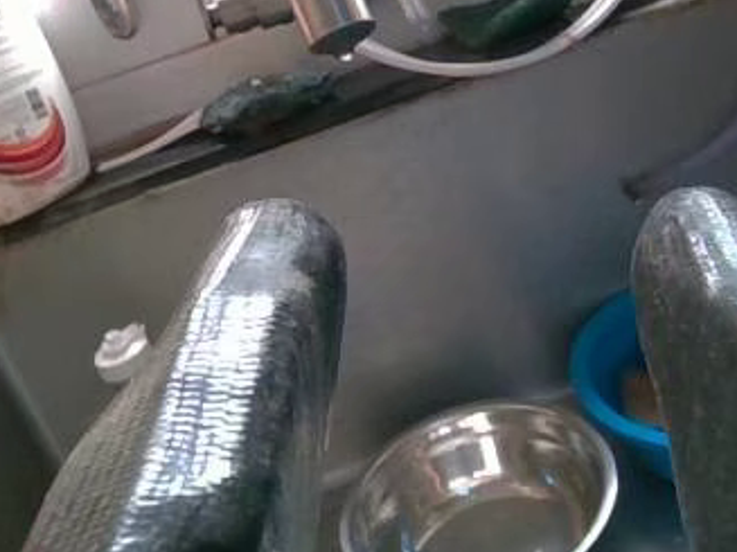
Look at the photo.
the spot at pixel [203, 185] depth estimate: 48.5 cm
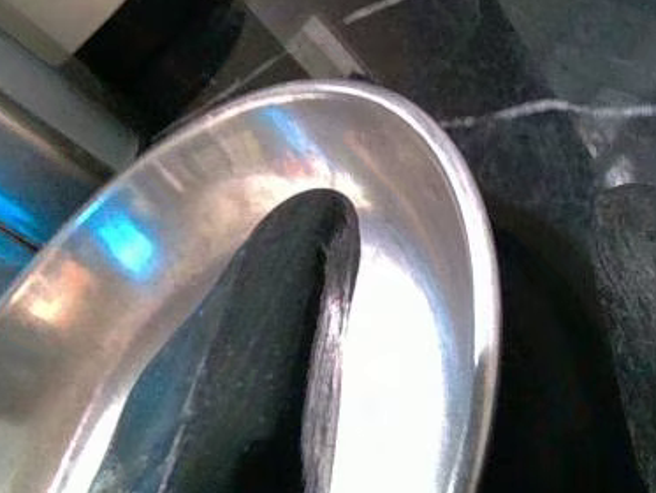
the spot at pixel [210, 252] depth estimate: 22.3 cm
